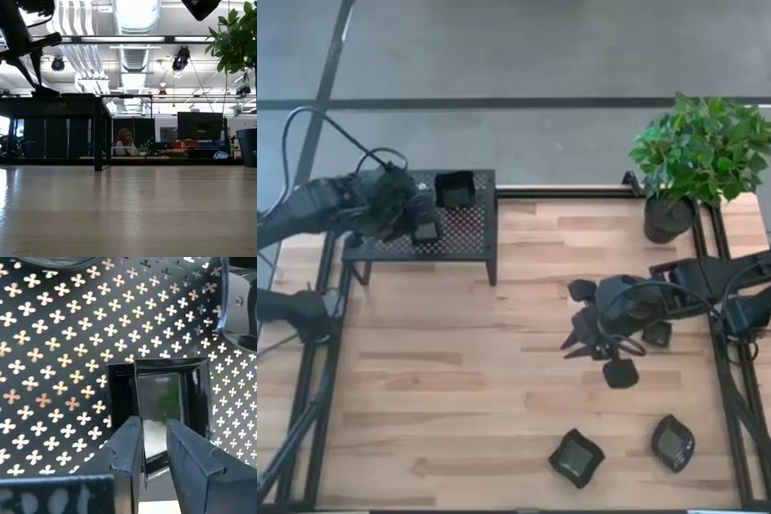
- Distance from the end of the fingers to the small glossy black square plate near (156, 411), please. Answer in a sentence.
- The small glossy black square plate near (156, 411) is 40 millimetres away.
